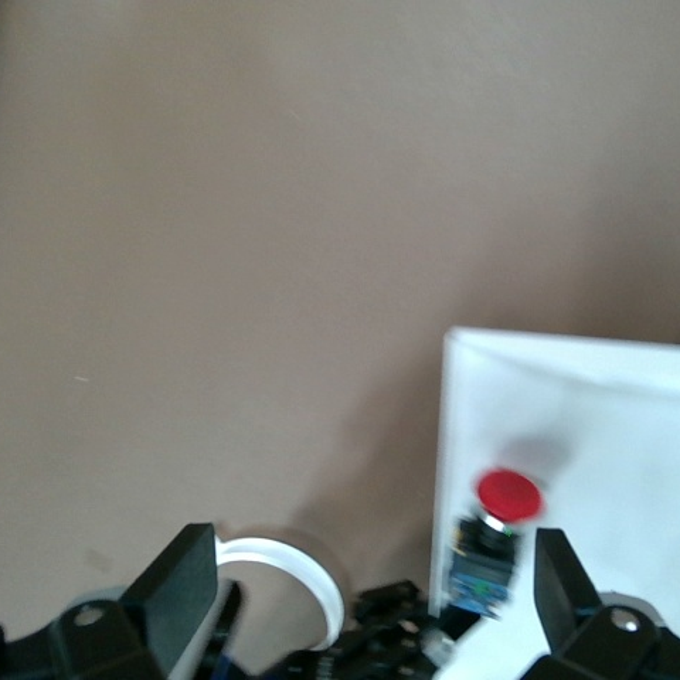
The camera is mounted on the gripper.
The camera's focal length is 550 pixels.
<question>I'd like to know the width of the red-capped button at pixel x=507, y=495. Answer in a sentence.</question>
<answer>My estimate is 0.033 metres.</answer>
